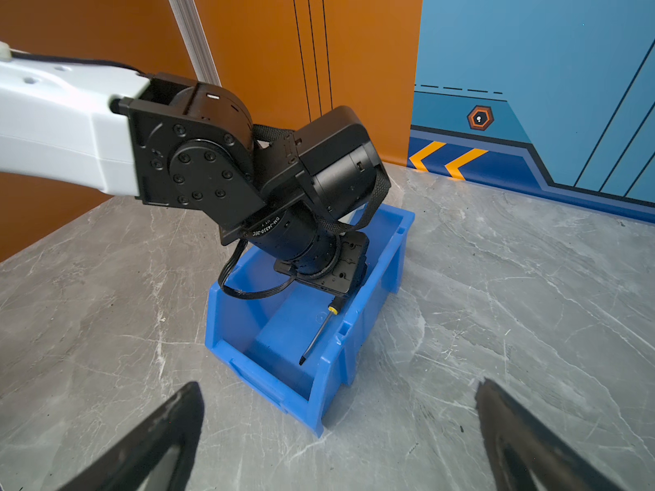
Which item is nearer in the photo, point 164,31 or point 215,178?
point 215,178

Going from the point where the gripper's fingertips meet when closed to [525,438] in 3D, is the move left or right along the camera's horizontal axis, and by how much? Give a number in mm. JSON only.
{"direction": "right", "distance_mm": 47}

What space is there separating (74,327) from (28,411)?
10.6 cm

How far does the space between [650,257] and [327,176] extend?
522 millimetres

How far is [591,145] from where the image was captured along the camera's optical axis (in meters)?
0.440

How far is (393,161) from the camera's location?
67.1cm

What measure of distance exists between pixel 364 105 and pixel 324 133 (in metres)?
0.502

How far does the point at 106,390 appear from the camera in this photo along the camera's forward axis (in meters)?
0.357

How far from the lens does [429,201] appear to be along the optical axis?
1.742 ft

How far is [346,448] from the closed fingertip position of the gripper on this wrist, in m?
0.239

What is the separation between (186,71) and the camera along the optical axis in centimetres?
78.2

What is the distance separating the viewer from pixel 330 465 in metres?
0.278

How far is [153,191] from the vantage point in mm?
166

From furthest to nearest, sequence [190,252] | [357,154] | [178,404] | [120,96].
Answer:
[190,252] → [357,154] → [120,96] → [178,404]

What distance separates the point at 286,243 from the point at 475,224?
39.2 cm

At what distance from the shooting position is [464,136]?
0.544m

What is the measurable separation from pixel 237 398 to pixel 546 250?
0.486 metres

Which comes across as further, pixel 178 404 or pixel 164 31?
pixel 164 31

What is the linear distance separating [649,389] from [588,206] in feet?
1.098

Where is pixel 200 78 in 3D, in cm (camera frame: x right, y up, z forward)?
(-37.3, 46.4, 81.9)

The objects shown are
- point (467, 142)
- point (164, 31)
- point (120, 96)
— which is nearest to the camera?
point (120, 96)

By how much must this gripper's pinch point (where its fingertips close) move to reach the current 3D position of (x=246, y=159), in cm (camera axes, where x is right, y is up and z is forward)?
(-5.1, 9.6, 6.9)

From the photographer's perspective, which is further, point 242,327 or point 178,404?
point 242,327

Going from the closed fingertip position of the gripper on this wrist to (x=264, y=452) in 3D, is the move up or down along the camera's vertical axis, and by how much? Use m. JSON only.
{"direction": "down", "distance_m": 0.151}

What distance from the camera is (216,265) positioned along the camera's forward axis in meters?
0.480

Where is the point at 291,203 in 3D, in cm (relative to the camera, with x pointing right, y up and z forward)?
(-2.5, 2.9, 19.9)

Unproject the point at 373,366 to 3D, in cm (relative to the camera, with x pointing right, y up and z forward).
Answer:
(5.7, -13.7, 33.6)
